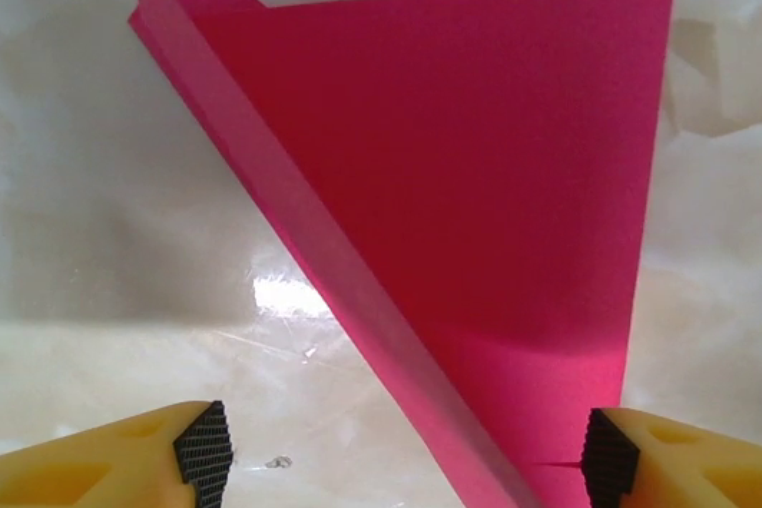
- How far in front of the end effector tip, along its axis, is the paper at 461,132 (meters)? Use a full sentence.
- The gripper's remaining advance to be level with the paper at 461,132 is 0.027 m.
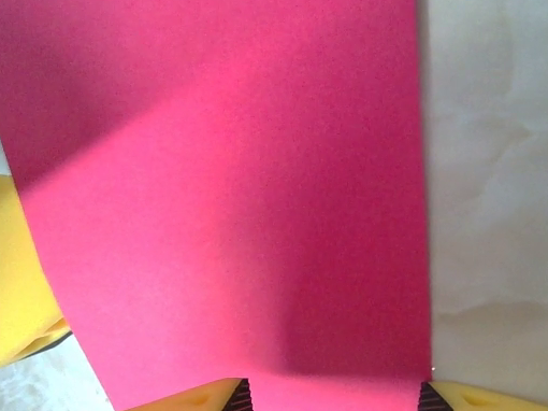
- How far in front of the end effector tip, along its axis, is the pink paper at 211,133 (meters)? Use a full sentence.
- The gripper's remaining advance to be level with the pink paper at 211,133 is 0.032 m.
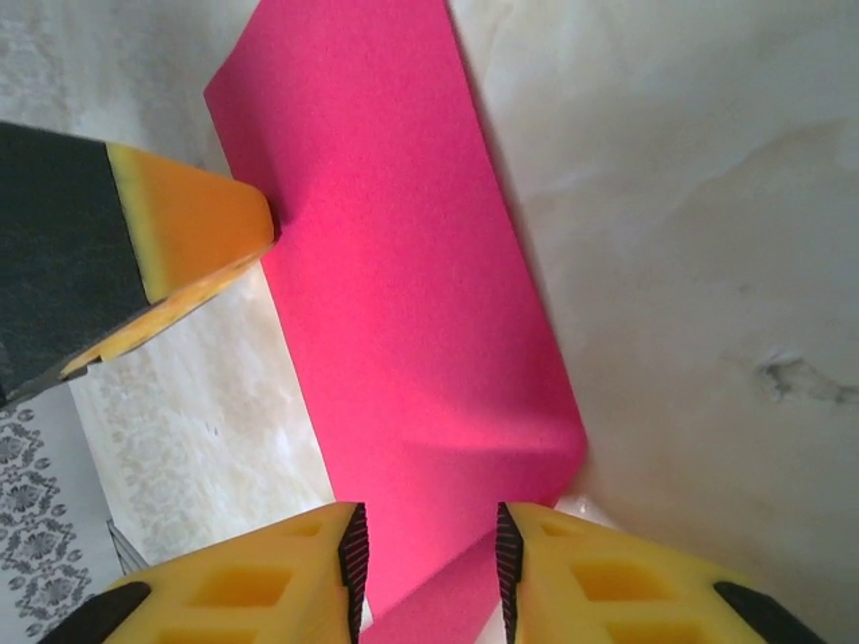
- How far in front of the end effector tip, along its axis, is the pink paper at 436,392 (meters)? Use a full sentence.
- The gripper's remaining advance to be level with the pink paper at 436,392 is 0.032 m.
